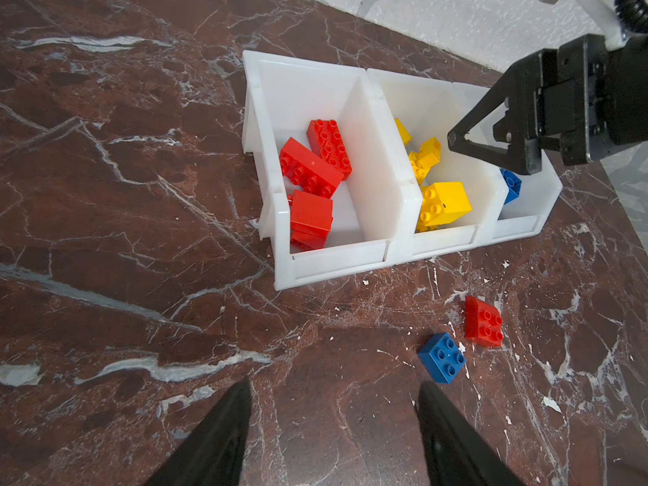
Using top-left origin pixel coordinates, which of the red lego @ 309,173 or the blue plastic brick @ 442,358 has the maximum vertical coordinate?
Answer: the blue plastic brick
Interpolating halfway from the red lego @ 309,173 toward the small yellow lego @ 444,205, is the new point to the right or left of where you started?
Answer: right
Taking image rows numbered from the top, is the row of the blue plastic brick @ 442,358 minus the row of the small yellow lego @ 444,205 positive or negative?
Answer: positive
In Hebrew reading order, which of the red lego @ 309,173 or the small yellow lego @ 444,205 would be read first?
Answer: the small yellow lego
